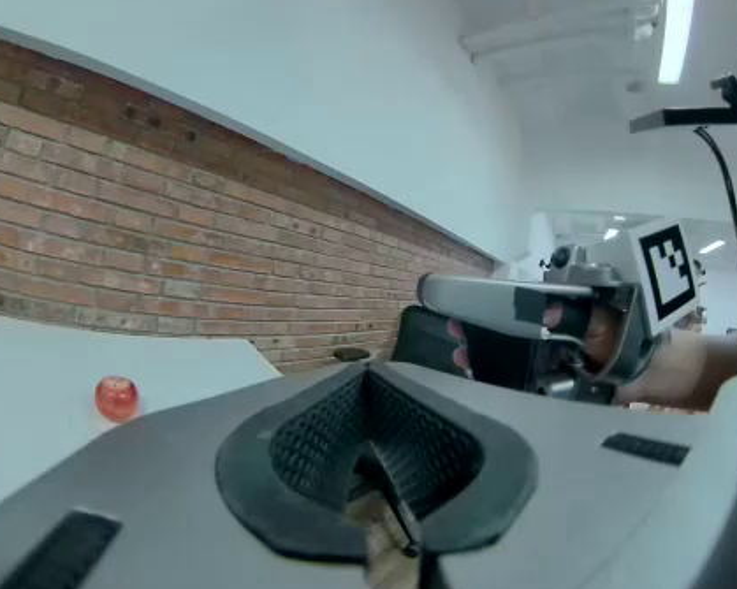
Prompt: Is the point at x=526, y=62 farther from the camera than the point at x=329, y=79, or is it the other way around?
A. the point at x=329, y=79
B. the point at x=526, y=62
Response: B. the point at x=526, y=62

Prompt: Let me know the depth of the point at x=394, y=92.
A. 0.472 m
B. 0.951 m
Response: B. 0.951 m

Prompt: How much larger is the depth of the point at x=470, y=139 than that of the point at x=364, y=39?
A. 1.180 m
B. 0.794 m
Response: B. 0.794 m

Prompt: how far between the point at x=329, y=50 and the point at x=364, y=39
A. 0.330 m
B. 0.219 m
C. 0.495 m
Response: B. 0.219 m

